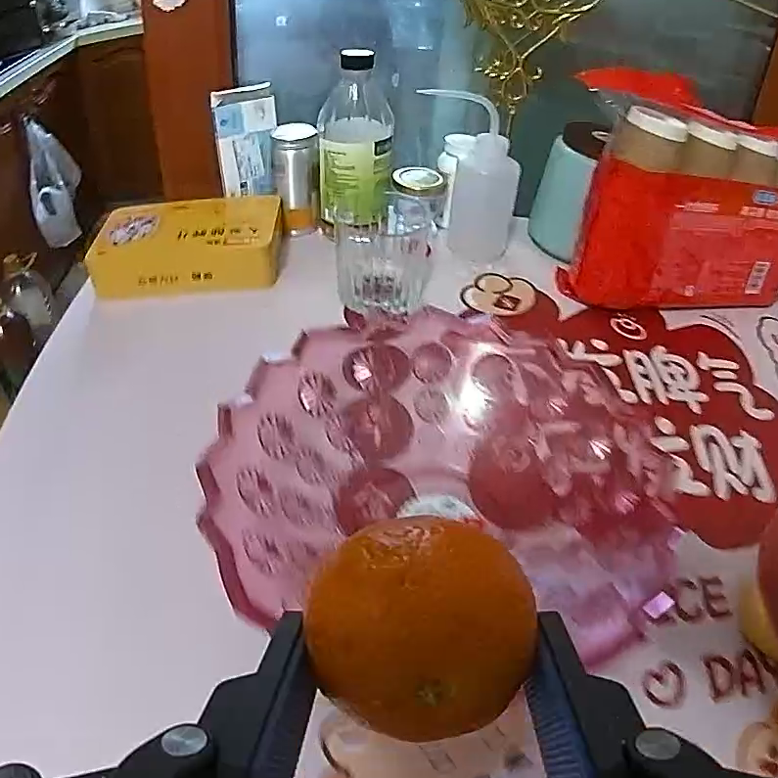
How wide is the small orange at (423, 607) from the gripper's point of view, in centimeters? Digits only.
4.1
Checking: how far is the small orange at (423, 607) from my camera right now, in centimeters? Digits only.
9.8
